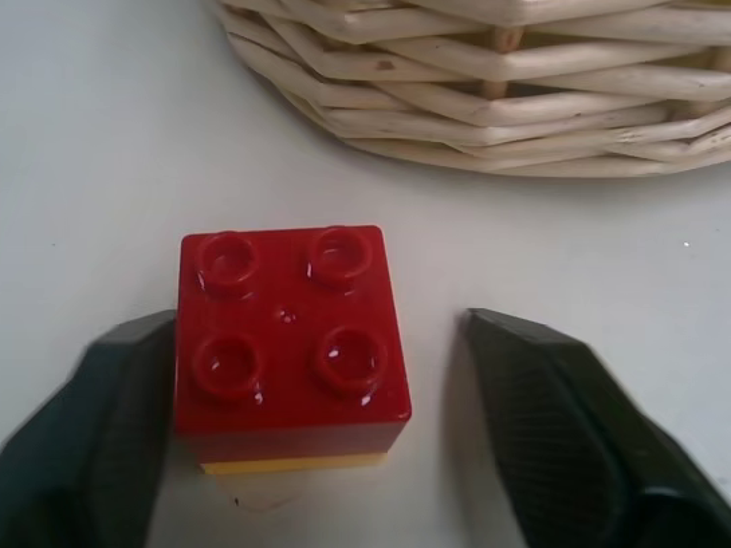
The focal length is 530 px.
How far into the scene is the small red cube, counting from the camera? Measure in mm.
78 mm.
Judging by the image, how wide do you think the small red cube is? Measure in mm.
33 mm.
